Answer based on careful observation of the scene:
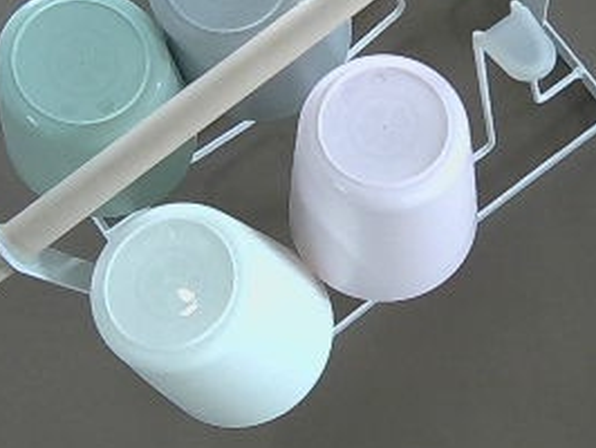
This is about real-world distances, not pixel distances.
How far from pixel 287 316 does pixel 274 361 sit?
0.017 meters

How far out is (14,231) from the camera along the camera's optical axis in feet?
1.118

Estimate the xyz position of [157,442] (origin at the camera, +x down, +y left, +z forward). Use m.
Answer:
(0.102, 0.065, 0.499)

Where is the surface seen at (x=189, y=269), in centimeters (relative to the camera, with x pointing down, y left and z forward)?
(1.5, 3.5, 34.4)

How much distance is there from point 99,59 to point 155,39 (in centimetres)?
2.0

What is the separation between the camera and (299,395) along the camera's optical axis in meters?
0.401

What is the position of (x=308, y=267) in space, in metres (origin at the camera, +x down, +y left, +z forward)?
(0.017, -0.004, 0.406)

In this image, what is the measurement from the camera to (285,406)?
1.313 feet

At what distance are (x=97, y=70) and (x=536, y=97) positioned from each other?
0.221 m

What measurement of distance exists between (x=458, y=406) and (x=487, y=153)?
122mm

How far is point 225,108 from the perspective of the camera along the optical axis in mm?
342

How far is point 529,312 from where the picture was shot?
0.481 meters

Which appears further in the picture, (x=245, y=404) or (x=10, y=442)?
(x=10, y=442)

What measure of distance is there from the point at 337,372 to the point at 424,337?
0.044 meters

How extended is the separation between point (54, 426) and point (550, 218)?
0.253 m

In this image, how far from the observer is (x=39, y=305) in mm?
518

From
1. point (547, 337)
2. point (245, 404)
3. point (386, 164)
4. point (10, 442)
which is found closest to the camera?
point (386, 164)

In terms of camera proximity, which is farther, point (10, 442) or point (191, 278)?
point (10, 442)

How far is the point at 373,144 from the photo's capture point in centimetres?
34.2

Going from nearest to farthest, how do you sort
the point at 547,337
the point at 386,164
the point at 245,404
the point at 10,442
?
the point at 386,164 < the point at 245,404 < the point at 547,337 < the point at 10,442

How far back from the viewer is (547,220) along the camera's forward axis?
1.596ft

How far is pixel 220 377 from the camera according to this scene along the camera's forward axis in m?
0.353

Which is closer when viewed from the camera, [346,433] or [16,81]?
[16,81]
